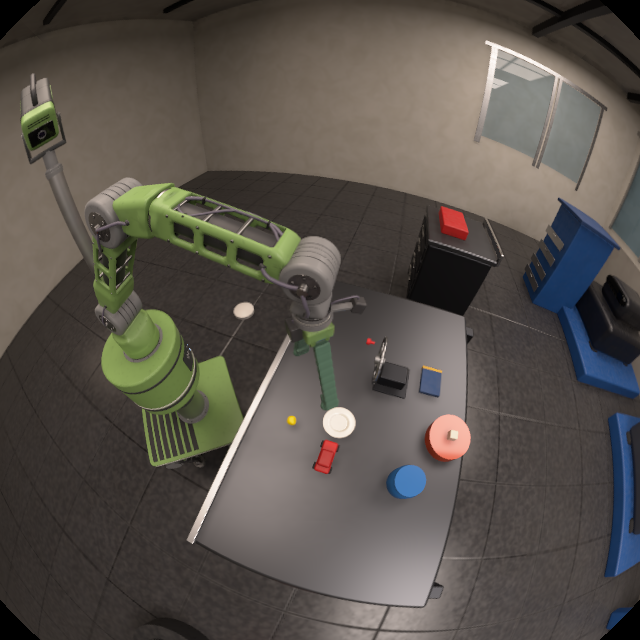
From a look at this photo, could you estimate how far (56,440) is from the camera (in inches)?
49.57

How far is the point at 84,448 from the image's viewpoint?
4.277ft

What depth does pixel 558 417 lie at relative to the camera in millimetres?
1590

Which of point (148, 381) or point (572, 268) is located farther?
point (572, 268)

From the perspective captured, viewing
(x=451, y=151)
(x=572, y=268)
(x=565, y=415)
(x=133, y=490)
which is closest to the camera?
(x=133, y=490)

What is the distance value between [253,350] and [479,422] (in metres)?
1.950

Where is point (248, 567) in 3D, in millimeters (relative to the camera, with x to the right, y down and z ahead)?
(-231, 800, 528)

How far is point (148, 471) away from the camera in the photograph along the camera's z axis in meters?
1.326

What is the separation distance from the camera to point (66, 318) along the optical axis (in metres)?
2.174

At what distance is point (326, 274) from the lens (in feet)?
1.050

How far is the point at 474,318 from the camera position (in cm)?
237.2

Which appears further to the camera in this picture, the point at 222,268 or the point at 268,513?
the point at 222,268

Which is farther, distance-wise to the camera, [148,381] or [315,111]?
[315,111]

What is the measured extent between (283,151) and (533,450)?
6226 mm

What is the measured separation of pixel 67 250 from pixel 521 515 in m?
6.508

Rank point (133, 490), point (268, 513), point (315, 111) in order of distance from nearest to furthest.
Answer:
point (268, 513) < point (133, 490) < point (315, 111)

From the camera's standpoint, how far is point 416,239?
10.802ft

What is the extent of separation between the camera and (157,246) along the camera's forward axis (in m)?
3.089

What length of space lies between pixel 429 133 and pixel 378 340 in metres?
4.473

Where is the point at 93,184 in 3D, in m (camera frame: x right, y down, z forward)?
(-3.864, -2.312, 2.702)

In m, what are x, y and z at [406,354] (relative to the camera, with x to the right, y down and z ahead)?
(0.387, 0.154, 1.094)

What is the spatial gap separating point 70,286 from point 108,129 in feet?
9.117

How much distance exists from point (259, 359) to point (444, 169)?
4614 mm
